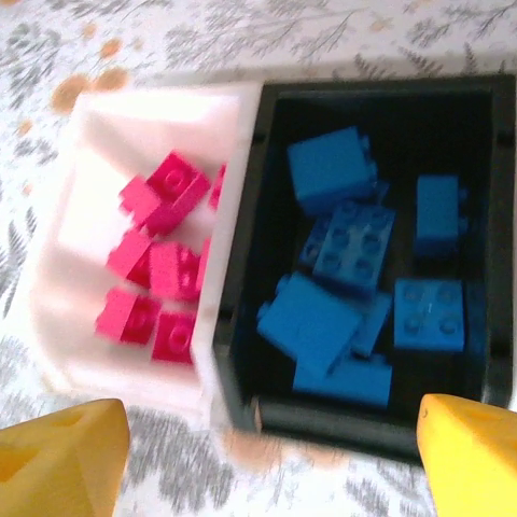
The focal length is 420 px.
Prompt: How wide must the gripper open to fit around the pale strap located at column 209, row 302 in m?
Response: Not in this picture.

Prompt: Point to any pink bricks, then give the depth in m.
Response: column 162, row 269, 0.259m

